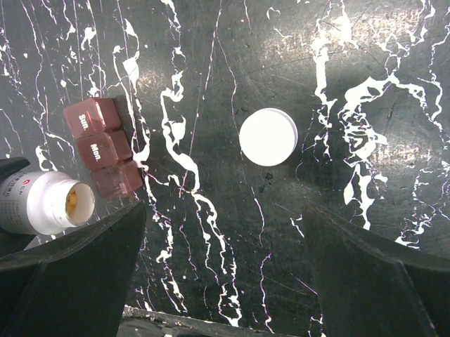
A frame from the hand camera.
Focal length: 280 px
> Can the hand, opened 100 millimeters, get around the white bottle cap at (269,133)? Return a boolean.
True
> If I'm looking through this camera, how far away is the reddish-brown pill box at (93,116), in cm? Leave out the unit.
22.3
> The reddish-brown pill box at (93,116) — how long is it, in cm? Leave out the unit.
4.3
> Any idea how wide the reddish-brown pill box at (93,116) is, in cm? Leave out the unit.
2.7
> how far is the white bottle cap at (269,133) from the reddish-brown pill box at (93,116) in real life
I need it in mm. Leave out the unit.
144
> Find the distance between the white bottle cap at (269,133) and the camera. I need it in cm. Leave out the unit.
18.7
